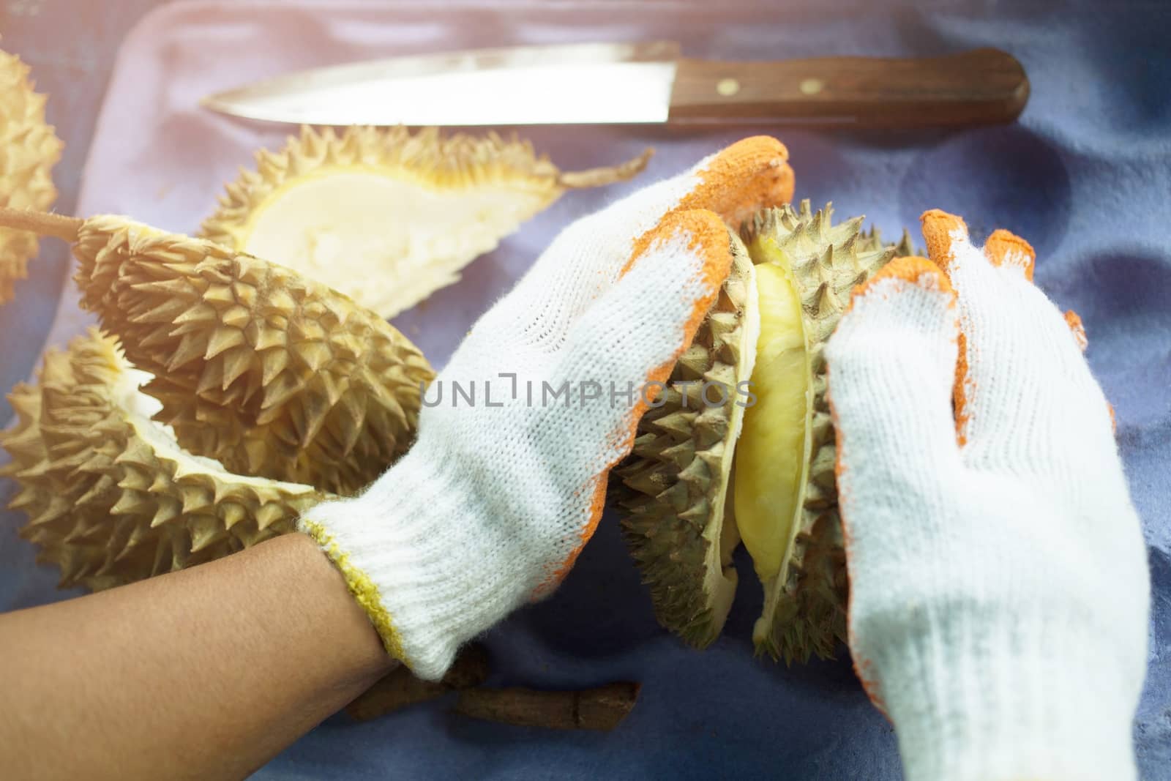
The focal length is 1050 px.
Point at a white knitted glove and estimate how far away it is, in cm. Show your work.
Pixel: (534, 432)
Endpoints: (380, 634), (759, 137)
Size in pixels = sqrt((759 - 380)^2 + (634 - 137)^2) = 625 px
Physical size ≈ 19.9 cm
Distance from the camera = focal length * physical size / size in pixels = 1050 * 19.9 / 625 = 33.4 cm
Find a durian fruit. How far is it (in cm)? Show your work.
Pixel: (762, 447)
Endpoints: (710, 640), (805, 201)
Size in pixels = sqrt((805 - 710)^2 + (640 - 201)^2) = 449 px
Physical size ≈ 13.6 cm
Distance from the camera = focal length * physical size / size in pixels = 1050 * 13.6 / 449 = 31.8 cm
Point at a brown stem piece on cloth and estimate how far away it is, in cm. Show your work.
Pixel: (552, 706)
Endpoints: (456, 706), (634, 706)
Size in pixels = 634 - 456 = 178 px
Physical size ≈ 6.6 cm
Distance from the camera = focal length * physical size / size in pixels = 1050 * 6.6 / 178 = 38.9 cm
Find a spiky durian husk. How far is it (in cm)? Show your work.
Pixel: (819, 517)
Endpoints: (805, 661), (825, 207)
Size in pixels = sqrt((825 - 805)^2 + (661 - 207)^2) = 454 px
Physical size ≈ 13.7 cm
Distance from the camera = focal length * physical size / size in pixels = 1050 * 13.7 / 454 = 31.7 cm
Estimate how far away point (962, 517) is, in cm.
27.5
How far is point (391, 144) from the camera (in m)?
0.451
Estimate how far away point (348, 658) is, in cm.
32.4
